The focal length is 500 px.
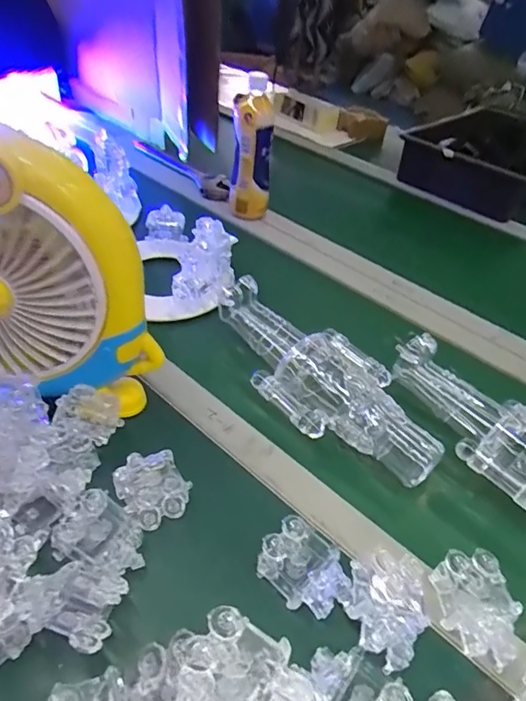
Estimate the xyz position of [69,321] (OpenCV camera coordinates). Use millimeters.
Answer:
(-169, -26, 442)

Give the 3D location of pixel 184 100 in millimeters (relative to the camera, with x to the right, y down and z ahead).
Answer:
(-128, -408, 822)

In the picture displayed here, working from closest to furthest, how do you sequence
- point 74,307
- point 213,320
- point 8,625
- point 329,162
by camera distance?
point 8,625, point 74,307, point 213,320, point 329,162

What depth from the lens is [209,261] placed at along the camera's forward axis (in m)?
0.638

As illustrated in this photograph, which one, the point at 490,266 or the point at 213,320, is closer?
the point at 213,320

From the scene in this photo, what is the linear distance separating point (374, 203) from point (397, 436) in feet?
2.374

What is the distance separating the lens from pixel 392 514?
1.736ft

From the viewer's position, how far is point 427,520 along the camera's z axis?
20.37 inches

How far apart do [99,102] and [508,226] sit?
0.911 meters

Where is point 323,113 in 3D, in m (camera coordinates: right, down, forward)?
(0.142, -0.549, 1.172)

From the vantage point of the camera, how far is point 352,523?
446 millimetres

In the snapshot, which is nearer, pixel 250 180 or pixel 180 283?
pixel 180 283

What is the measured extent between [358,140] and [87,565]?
1.079 meters

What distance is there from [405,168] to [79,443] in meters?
0.822

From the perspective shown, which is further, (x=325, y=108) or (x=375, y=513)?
(x=325, y=108)

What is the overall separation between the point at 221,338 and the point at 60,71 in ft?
2.417

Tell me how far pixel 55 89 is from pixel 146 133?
0.227m

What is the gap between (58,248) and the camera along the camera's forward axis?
1.318 feet

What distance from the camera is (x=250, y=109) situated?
0.726 m

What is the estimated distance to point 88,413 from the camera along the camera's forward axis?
1.597 feet

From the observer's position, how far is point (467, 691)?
362 millimetres

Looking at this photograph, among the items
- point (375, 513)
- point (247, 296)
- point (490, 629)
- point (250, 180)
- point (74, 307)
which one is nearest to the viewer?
point (490, 629)

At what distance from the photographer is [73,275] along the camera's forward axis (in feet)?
1.368
